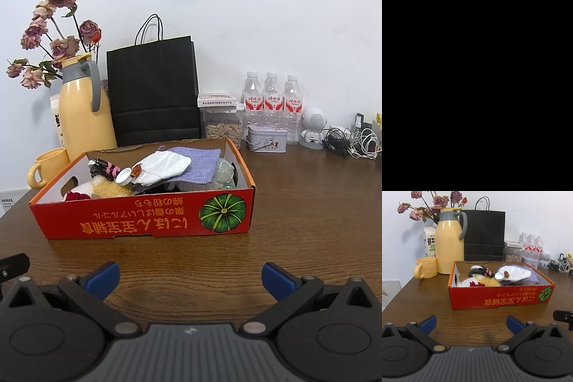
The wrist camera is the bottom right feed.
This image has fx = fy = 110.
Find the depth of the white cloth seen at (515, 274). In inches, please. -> around 13.1 inches
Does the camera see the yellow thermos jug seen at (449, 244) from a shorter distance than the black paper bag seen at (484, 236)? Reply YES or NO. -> YES
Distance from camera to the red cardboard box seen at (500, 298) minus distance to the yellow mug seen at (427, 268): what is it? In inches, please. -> around -6.2 inches
